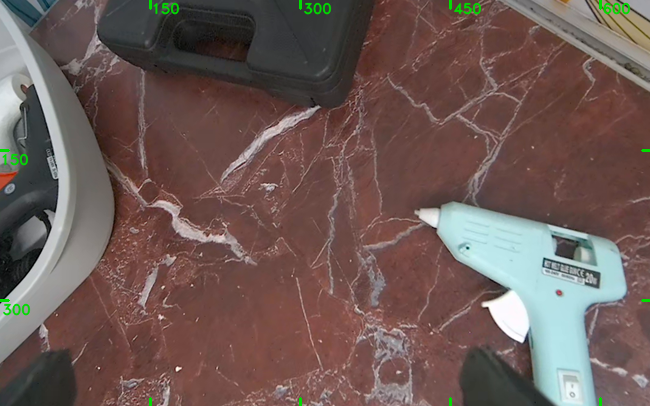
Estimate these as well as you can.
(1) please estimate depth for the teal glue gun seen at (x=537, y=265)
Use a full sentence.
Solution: The teal glue gun seen at (x=537, y=265) sits about 0.274 metres away.
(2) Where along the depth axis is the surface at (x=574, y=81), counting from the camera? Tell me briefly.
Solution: 0.307 metres or so.
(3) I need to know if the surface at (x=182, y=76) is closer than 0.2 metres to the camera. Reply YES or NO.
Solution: NO
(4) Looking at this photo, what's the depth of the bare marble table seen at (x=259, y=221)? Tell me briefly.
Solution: Around 0.341 metres.
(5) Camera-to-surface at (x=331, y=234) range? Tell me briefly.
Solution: 0.327 metres, roughly.
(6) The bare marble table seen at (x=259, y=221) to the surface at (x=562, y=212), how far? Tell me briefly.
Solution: About 0.212 metres, straight-line.
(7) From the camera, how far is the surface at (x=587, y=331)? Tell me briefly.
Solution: 0.289 metres.
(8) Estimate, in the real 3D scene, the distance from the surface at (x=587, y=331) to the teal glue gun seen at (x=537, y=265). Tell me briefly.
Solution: Roughly 0.051 metres.
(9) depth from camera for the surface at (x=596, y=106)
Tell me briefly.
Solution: Approximately 0.303 metres.
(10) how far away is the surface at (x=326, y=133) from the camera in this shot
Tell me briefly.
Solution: Maybe 0.339 metres.
